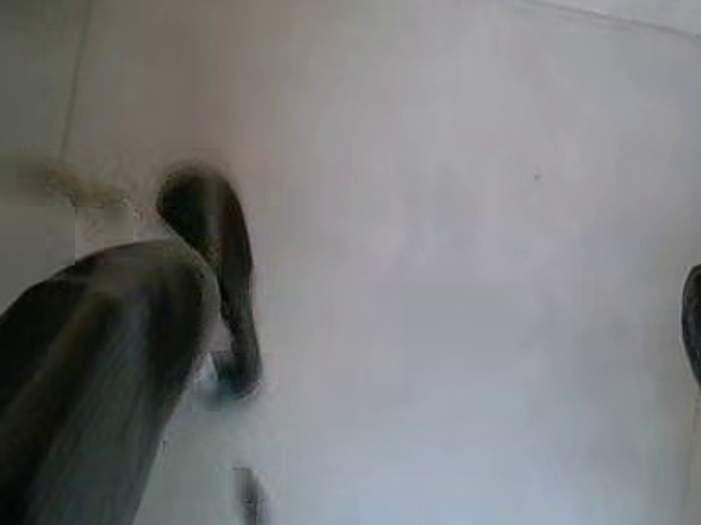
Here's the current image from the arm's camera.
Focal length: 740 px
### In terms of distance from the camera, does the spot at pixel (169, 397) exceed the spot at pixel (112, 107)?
No

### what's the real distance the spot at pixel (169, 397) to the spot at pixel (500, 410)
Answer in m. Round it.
About 0.58 m

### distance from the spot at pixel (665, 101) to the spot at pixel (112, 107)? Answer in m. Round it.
About 0.46 m

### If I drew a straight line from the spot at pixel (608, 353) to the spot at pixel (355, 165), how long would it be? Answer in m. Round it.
About 0.28 m

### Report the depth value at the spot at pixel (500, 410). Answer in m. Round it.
About 0.64 m

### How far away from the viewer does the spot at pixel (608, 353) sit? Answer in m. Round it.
About 0.64 m

